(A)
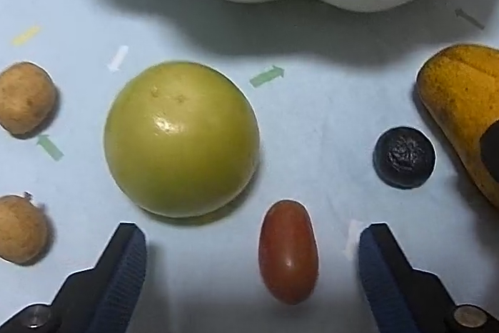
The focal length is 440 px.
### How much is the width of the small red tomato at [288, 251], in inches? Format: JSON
{"value_in": 0.7}

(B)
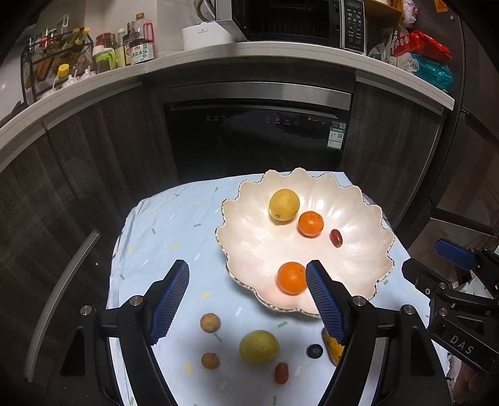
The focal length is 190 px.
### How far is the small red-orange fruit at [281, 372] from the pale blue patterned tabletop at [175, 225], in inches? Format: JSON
{"value_in": 12.2}

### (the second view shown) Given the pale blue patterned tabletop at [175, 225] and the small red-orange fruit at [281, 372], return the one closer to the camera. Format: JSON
{"value": "small red-orange fruit"}

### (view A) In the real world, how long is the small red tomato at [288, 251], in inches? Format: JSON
{"value_in": 1.2}

